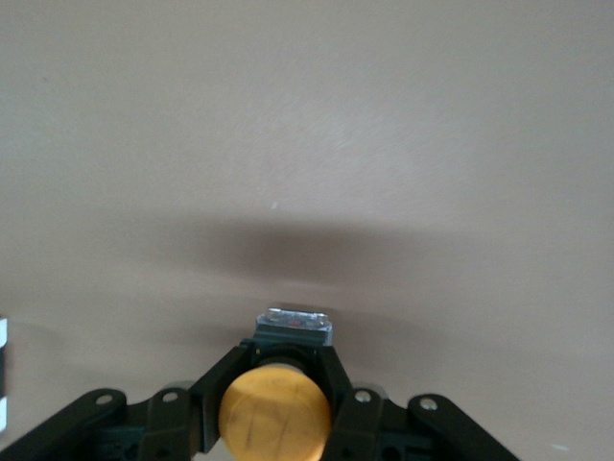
How far is the spot at (x=246, y=163) away from the spot at (x=155, y=40)? (Unit: cm) 8.7
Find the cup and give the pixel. Cup not visible
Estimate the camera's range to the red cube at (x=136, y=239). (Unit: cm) Not in view
What's the z-distance of the spot at (x=325, y=299) from the camera? (Unit: cm) 22.0
Find the distance between the yellow button at (x=276, y=412) and the camera. (Unit: cm) 11.4
